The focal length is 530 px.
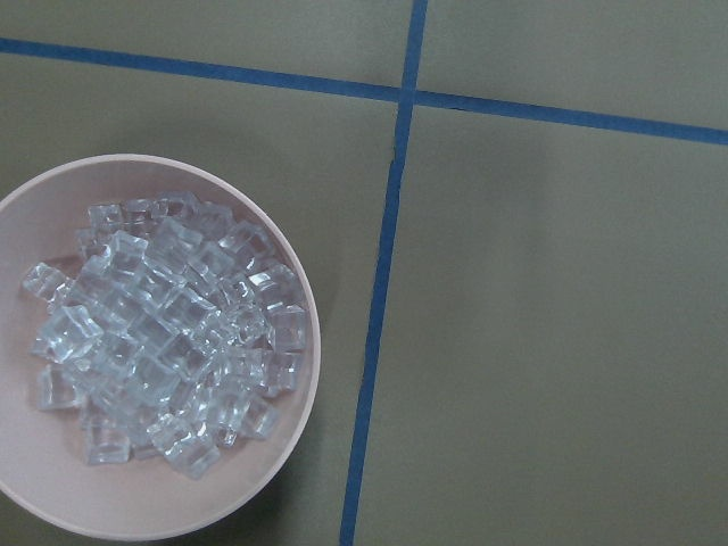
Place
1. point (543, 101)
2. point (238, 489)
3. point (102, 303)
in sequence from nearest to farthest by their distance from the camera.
point (238, 489), point (102, 303), point (543, 101)

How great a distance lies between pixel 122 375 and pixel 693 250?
38.5 cm

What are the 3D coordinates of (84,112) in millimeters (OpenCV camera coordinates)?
(-197, -112, 368)

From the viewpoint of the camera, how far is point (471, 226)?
14.39 inches

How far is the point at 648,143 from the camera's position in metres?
0.363

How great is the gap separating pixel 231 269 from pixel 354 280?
0.296ft

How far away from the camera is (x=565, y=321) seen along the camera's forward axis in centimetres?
36.6

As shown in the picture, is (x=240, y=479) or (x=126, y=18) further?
(x=126, y=18)

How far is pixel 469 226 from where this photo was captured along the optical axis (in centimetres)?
36.6

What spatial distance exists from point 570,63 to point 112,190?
31.0 cm

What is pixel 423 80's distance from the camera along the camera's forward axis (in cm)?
36.4

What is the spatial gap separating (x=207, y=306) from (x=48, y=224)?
0.340ft

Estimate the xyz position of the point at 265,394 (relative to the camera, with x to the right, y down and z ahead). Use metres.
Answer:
(-0.061, 0.075, 0.323)

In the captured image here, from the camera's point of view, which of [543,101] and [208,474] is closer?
[208,474]

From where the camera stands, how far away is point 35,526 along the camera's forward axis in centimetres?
36.9

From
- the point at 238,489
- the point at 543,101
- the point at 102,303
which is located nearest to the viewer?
the point at 238,489

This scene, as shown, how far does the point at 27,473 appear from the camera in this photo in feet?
0.962

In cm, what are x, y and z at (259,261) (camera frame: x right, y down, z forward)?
(-6.3, -0.6, 31.4)

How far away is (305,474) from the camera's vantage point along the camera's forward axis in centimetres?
36.9

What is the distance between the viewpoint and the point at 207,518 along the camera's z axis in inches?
10.81

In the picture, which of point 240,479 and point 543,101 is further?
point 543,101

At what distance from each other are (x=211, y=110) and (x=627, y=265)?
1.013 feet

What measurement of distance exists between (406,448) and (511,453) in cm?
7.3
